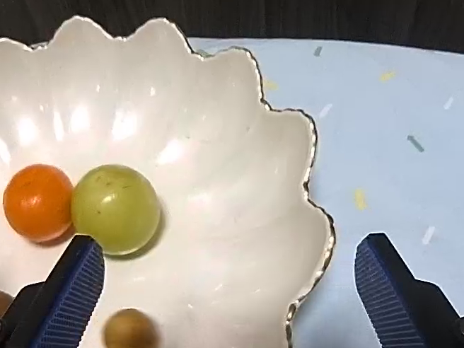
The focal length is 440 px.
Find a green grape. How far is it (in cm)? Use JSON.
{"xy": [114, 197], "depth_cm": 20.9}
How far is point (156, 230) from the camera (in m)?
0.242
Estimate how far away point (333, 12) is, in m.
0.527
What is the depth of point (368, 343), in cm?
19.1
